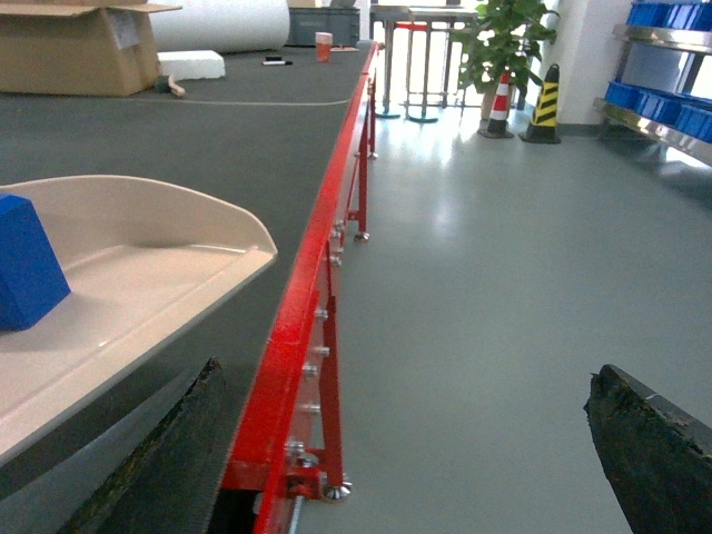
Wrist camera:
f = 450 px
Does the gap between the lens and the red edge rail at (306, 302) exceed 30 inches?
No
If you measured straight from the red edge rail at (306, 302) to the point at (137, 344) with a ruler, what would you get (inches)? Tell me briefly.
8.4 inches or so.
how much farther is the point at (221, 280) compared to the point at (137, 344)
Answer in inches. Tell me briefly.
Approximately 2.1 inches.
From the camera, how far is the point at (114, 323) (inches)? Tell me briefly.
Maybe 11.0 inches.
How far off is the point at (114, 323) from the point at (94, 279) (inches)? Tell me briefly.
roughly 2.1 inches
